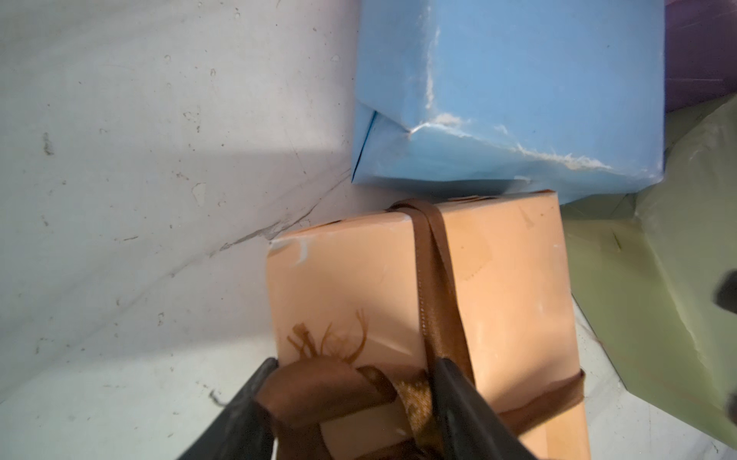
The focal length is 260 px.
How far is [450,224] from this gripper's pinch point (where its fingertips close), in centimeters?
6.1

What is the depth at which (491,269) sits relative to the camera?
0.341 feet

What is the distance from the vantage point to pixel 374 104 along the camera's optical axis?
113 millimetres

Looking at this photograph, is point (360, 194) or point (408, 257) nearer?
point (408, 257)

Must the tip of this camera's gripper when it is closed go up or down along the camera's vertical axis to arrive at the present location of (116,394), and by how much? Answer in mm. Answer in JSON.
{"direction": "down", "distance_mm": 25}

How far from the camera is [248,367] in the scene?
0.456ft

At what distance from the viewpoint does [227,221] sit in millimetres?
138

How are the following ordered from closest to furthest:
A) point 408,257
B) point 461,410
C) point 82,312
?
point 461,410, point 408,257, point 82,312

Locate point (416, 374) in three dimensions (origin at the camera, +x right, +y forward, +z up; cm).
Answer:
(1.9, 9.1, -4.8)

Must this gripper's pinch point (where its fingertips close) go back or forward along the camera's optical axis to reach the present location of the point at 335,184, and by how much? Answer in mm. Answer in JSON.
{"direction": "forward", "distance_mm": 59}

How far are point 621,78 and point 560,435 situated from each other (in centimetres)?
14.6

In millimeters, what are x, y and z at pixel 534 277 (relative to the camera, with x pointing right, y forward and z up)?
(73, 111, -20)

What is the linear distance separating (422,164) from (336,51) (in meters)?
0.098

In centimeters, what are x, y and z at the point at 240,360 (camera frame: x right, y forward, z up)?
(-6.5, 13.8, -6.7)

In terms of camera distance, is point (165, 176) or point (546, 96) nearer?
point (546, 96)

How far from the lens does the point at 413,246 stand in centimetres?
9.5

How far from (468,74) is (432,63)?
0.043 ft

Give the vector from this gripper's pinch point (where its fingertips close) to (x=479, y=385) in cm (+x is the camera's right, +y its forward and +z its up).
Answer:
(4.5, 0.4, -0.7)

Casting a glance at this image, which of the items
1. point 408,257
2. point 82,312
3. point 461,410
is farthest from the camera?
point 82,312

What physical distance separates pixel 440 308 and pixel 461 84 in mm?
74

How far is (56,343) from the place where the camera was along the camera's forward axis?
11.8 centimetres

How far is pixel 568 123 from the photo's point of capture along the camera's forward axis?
0.101 m

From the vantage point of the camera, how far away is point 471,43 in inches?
3.52

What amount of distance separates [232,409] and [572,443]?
14.2 cm

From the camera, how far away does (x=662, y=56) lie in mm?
118

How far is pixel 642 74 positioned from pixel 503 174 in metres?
0.073
